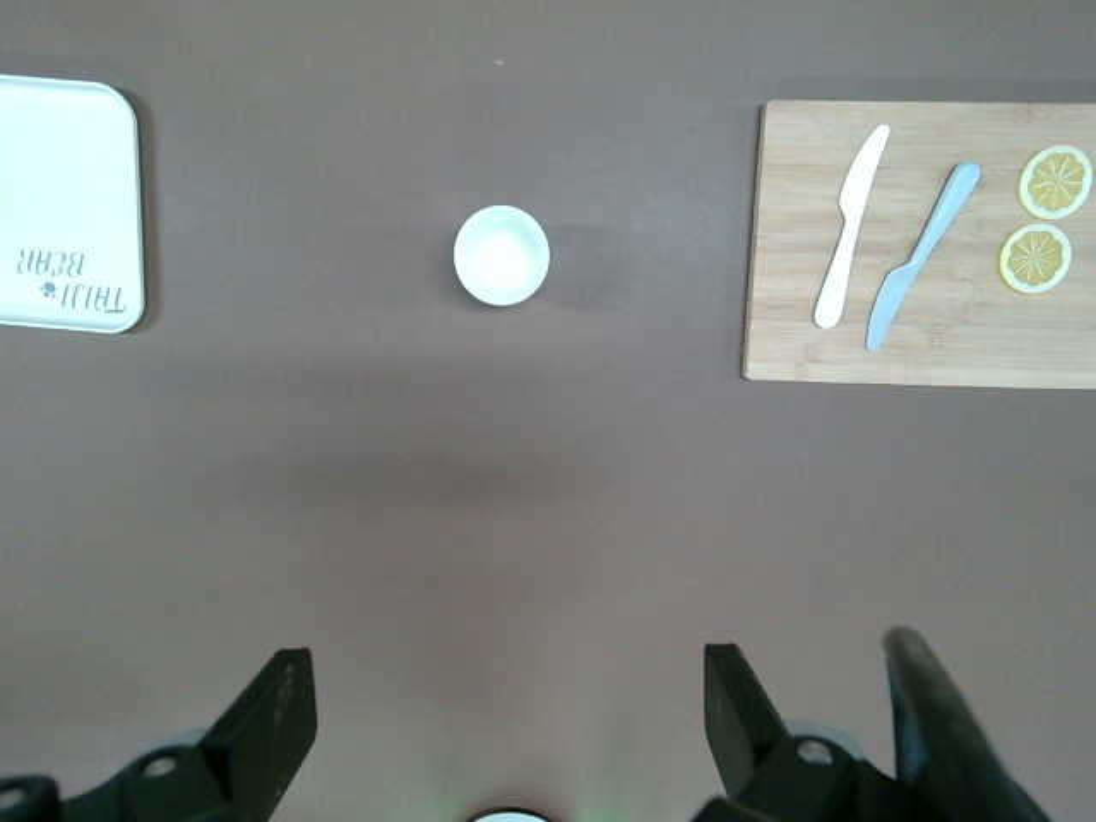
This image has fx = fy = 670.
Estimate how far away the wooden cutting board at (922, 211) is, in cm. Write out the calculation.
Physical size ≈ 23.7 cm
Edges: (919, 382), (924, 102)
Size in the image = sqrt((924 - 919)^2 + (382 - 102)^2) = 280 px
Depth = focal length * physical size / size in the image = 670 * 23.7 / 280 = 56.7 cm
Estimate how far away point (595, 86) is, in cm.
57.2
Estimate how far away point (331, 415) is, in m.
0.638
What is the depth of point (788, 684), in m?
0.669
